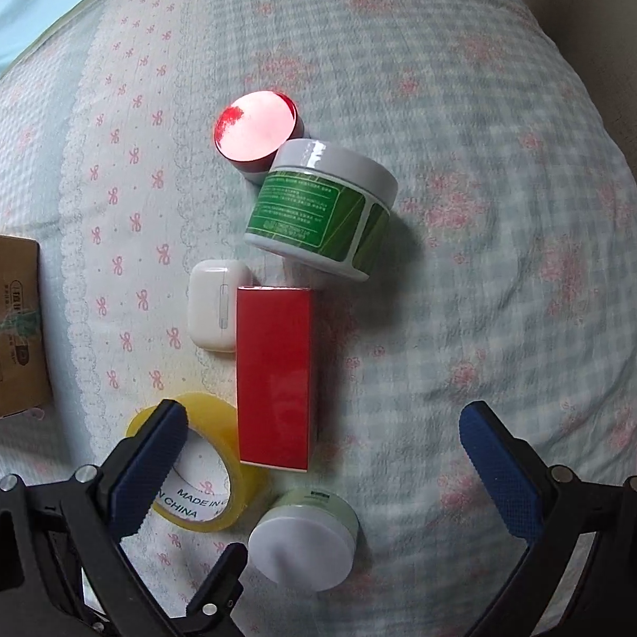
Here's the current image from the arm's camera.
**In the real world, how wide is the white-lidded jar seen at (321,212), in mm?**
It measures about 64mm.

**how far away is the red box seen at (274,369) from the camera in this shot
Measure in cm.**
The red box seen at (274,369) sits about 16.7cm away.

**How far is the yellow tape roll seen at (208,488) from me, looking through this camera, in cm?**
About 21.6cm from the camera.

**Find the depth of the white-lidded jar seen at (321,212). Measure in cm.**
13.5cm.

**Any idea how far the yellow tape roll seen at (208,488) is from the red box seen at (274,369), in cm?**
roughly 13.5cm

